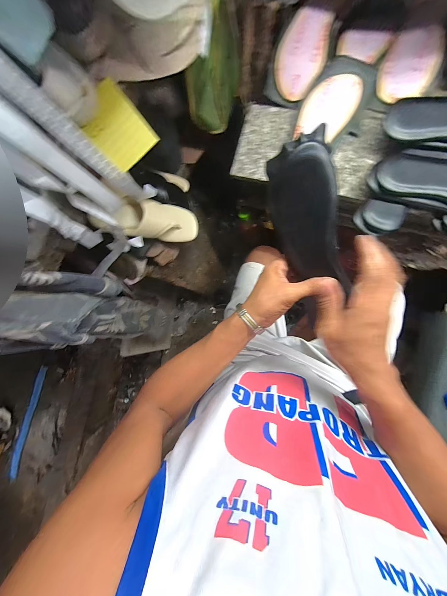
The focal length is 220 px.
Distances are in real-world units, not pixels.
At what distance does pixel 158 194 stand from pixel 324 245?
40.6 cm

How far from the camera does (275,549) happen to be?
0.162 metres

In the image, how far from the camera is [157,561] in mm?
156

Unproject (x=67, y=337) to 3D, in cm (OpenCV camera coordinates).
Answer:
(-25.3, 6.4, 36.2)

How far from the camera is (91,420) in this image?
97.4 cm

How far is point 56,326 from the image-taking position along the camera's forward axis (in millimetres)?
344

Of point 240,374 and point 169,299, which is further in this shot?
point 169,299

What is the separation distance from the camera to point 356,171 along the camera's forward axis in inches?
16.90

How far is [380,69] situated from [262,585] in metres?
0.737

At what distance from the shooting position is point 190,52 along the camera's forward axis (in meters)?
0.355

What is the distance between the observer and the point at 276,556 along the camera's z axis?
15.9 centimetres

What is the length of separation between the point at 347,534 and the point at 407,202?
471 mm

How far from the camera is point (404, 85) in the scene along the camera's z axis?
404mm

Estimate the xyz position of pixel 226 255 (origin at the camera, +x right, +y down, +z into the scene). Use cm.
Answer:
(1.4, -21.5, 111.5)

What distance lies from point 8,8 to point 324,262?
43.3 centimetres

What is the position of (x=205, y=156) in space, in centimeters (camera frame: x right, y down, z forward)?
(-7.4, -56.8, 89.6)

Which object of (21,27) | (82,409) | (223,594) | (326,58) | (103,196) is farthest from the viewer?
(82,409)

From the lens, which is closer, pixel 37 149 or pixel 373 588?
pixel 373 588

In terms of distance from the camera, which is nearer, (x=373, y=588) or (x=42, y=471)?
(x=373, y=588)

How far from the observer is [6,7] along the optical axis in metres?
0.207

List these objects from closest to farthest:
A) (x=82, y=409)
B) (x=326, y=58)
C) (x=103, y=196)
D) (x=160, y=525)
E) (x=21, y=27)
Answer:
(x=160, y=525) → (x=21, y=27) → (x=103, y=196) → (x=326, y=58) → (x=82, y=409)

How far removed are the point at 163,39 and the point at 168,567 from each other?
0.609 m

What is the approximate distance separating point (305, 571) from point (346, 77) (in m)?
0.660
